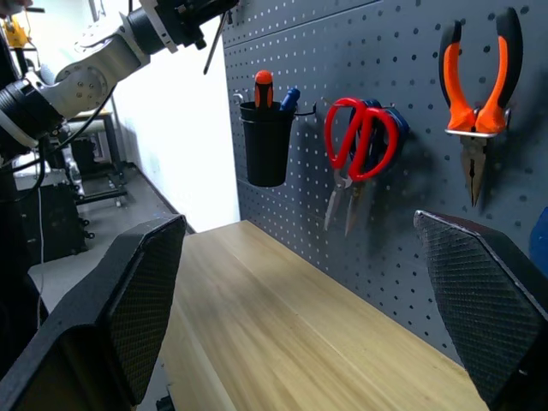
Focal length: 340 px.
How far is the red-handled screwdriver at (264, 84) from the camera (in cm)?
41.8
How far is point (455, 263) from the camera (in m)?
0.08
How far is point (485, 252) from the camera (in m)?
0.07
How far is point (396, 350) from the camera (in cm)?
40.3
